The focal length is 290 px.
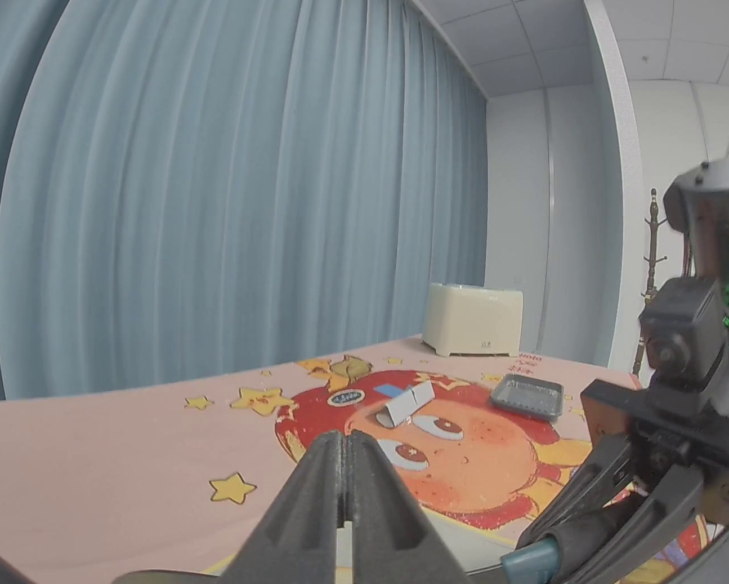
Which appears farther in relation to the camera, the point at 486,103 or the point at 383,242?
the point at 486,103

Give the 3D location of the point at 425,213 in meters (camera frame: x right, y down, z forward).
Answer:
(0.372, -0.469, 1.744)

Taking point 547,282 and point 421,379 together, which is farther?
point 547,282

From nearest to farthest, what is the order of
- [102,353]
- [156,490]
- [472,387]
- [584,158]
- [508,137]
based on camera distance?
[156,490]
[472,387]
[102,353]
[584,158]
[508,137]

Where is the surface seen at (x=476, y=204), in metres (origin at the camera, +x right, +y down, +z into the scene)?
(0.971, -0.739, 2.412)

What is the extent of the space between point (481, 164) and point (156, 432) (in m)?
2.879

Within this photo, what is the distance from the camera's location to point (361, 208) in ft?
4.304

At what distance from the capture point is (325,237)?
1179 millimetres

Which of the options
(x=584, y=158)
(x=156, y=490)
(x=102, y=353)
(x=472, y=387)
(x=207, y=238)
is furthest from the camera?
(x=584, y=158)

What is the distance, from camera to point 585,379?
519 millimetres

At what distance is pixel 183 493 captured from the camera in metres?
0.176

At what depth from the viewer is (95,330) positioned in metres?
0.582

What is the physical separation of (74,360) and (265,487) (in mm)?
718

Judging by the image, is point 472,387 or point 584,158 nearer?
point 472,387

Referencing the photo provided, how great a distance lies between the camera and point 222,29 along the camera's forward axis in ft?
2.347

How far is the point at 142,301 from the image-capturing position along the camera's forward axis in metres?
0.683

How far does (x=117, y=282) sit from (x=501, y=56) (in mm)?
2961

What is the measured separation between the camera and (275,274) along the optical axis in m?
1.013

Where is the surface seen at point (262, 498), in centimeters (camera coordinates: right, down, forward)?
(-7.7, 16.4, 19.5)

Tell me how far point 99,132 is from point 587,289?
3109 millimetres

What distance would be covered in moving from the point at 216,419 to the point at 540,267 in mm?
2799

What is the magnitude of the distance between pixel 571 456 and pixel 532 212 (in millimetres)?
2694

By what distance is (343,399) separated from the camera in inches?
15.36
